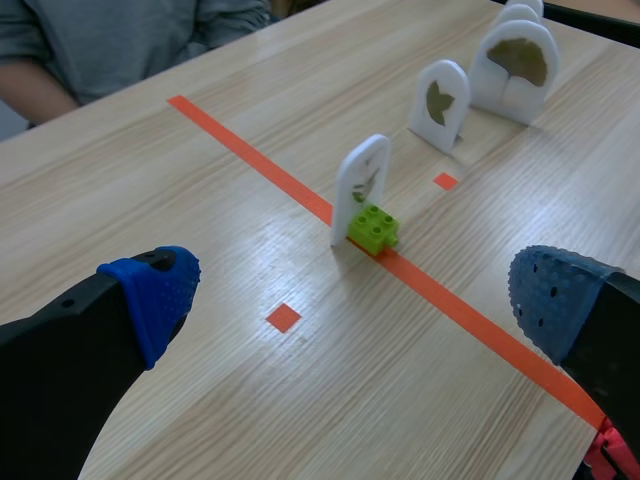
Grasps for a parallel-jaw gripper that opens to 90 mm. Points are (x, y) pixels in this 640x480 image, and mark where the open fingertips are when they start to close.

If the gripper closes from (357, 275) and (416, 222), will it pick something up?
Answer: No

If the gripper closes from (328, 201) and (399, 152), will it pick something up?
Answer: Yes

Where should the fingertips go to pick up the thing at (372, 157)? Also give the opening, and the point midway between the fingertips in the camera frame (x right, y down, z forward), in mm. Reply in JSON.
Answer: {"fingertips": [[325, 195], [405, 160]], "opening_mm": 75, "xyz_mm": [33, -54, 304]}

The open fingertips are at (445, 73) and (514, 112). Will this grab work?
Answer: No

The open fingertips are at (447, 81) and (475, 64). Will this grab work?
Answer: No

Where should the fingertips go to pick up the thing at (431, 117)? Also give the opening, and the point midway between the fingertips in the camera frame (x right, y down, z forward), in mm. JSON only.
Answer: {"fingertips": [[410, 75], [478, 113]], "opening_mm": 87, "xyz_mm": [119, -154, 389]}

